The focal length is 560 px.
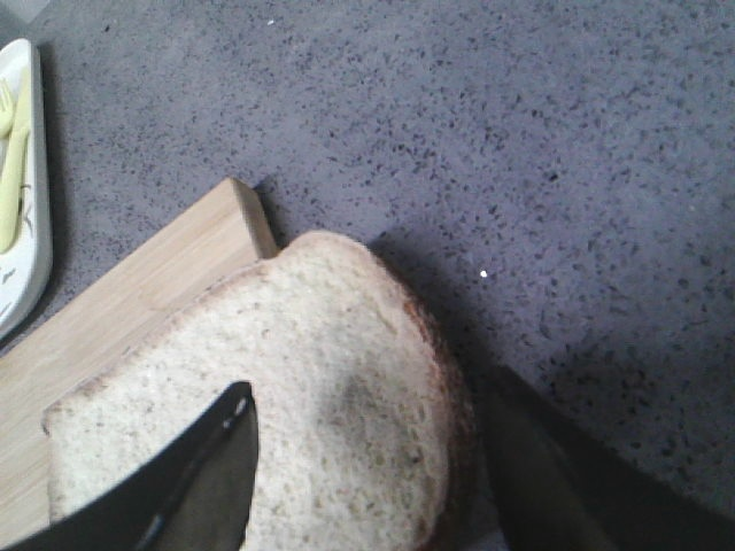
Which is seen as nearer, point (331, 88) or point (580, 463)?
point (580, 463)

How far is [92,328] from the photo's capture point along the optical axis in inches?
9.40

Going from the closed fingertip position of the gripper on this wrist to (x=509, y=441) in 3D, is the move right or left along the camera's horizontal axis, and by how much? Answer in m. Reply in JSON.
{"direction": "right", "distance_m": 0.022}

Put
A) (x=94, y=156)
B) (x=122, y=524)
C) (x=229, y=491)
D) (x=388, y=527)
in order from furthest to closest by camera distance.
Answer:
(x=94, y=156), (x=388, y=527), (x=229, y=491), (x=122, y=524)

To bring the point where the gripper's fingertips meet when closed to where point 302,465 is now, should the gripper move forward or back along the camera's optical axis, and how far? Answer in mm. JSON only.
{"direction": "forward", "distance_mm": 28}

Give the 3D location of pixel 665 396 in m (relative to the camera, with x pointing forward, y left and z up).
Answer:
(0.140, -0.074, -0.033)

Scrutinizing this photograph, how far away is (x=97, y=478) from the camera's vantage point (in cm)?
17.9

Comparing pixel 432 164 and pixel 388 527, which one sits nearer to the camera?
pixel 388 527

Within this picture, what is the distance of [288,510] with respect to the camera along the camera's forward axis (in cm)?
14.2

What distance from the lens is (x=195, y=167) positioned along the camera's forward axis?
277 millimetres

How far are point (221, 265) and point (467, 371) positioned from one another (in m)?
0.10

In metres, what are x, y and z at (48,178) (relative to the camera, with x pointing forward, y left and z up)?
(0.349, 0.193, 0.051)

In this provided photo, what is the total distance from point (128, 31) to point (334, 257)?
0.30 meters

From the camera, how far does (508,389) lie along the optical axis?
0.10 meters

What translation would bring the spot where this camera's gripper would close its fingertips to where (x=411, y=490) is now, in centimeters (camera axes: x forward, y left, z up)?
(1.2, -0.8, -2.0)

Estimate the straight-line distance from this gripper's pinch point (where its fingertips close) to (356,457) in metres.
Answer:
0.03

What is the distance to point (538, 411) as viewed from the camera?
9.3 cm

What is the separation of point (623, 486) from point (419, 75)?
18.4 centimetres

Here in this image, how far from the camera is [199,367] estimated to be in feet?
0.58

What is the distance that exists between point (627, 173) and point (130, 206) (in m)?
0.23

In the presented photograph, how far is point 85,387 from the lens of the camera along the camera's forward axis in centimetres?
19.9

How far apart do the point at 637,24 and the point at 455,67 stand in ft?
0.21

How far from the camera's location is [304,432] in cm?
14.8

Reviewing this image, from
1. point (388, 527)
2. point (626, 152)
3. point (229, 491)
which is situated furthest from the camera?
point (626, 152)

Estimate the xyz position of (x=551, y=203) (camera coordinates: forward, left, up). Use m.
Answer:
(0.175, -0.058, 0.018)

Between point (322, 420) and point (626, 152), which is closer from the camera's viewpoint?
point (322, 420)

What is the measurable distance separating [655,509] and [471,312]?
0.11m
